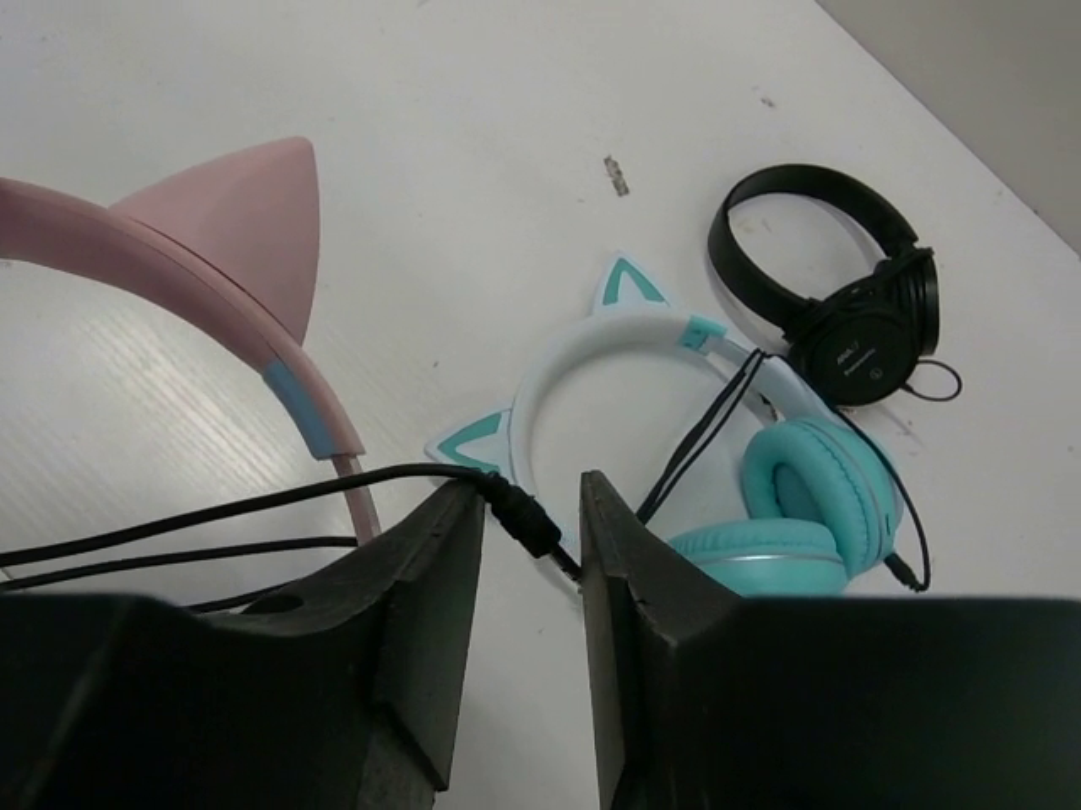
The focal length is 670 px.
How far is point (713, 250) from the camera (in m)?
0.425
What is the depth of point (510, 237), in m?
0.397
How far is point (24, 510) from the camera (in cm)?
27.7
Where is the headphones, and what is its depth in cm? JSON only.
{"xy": [857, 341], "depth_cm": 39.0}
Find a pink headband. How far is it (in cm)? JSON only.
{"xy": [215, 243], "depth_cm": 13.6}
